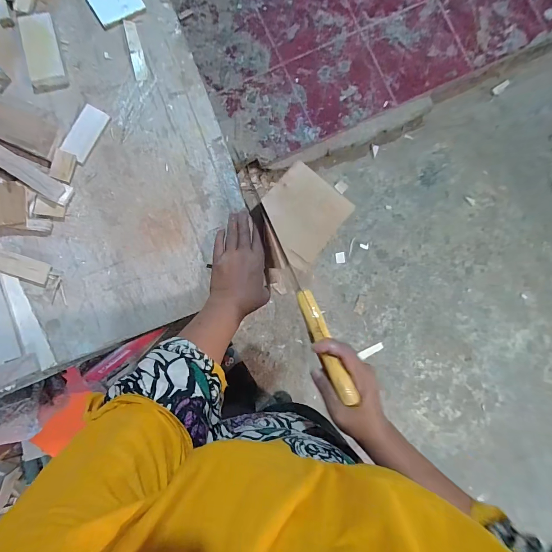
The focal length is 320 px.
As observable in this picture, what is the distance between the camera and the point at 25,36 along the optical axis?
48.9 centimetres

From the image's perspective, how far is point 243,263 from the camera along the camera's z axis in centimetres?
48.8

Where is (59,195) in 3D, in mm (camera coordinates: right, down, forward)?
(-330, -121, 474)

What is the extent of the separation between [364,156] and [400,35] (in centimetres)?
39.1

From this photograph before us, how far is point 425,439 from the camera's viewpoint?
1.212m

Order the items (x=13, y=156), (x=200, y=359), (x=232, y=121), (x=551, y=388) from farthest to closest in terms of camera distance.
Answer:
(x=551, y=388)
(x=232, y=121)
(x=13, y=156)
(x=200, y=359)

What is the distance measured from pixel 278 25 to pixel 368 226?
751mm

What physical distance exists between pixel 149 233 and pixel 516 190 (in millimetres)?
1431

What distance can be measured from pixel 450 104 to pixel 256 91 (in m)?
0.737

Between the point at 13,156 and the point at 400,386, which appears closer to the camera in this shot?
the point at 13,156

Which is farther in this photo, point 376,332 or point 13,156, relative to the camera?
point 376,332

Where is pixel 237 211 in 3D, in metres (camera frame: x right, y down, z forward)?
(-0.063, -0.099, 0.519)

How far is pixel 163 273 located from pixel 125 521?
0.377 m

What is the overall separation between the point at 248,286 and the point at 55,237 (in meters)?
0.306

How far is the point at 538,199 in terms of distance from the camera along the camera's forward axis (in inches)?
54.08

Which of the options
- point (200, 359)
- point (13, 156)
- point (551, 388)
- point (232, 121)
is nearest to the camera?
point (200, 359)

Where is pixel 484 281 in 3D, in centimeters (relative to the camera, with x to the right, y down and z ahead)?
(76.3, 2.8, 129.8)

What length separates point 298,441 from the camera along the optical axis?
0.358 m

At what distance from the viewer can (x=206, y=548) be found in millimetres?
161

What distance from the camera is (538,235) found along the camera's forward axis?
1.345 meters

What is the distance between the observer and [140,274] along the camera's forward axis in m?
0.491

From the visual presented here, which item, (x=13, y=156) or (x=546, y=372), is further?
(x=546, y=372)

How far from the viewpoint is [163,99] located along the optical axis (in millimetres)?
529
